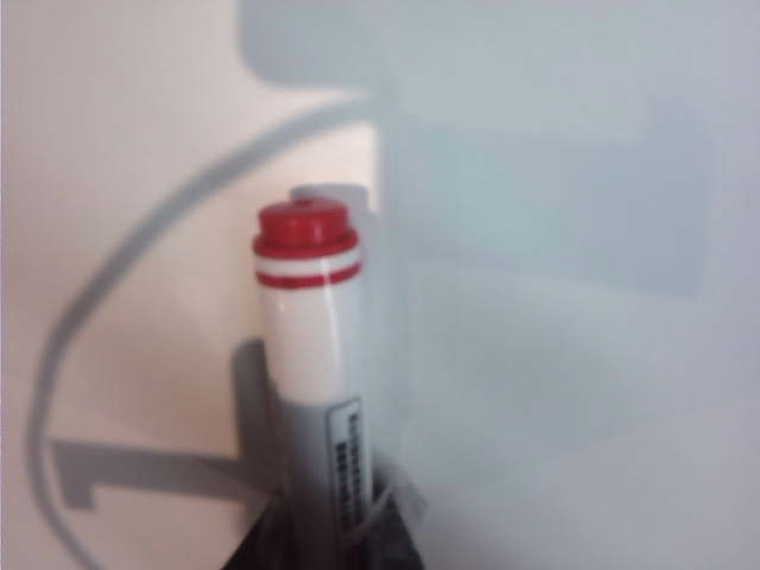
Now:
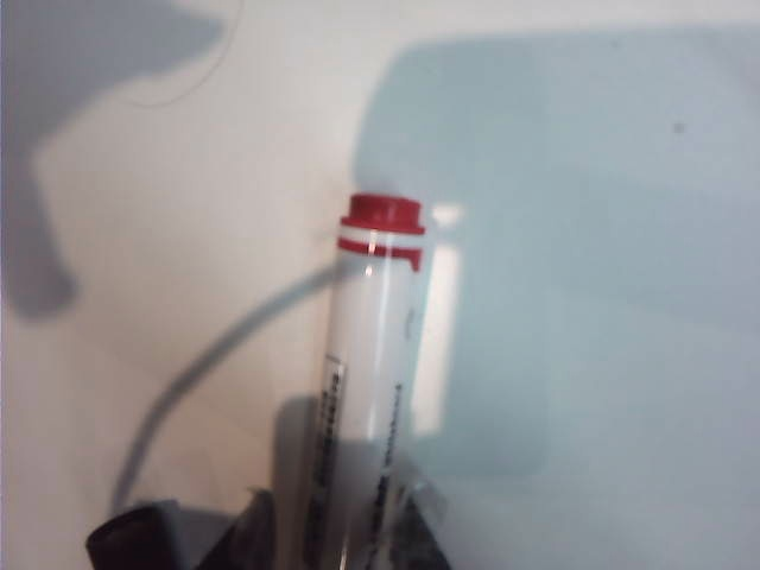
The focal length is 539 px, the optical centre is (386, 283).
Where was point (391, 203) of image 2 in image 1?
moved
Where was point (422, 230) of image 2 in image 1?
moved
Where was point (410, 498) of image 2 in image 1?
on the gripper
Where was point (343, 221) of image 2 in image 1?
moved
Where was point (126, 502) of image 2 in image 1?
out of view
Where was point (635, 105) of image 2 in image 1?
out of view
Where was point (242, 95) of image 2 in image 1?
out of view
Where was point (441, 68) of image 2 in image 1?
out of view
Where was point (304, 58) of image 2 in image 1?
out of view
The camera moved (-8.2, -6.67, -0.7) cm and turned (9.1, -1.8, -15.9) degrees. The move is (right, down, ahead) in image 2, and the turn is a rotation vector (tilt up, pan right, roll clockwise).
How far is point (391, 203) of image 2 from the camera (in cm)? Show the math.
Same point in image 1: it moved, so can't triangulate
Estimated depth: about 9.1 cm
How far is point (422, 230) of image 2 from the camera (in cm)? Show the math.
Same point in image 1: it moved, so can't triangulate
Estimated depth: about 9.2 cm
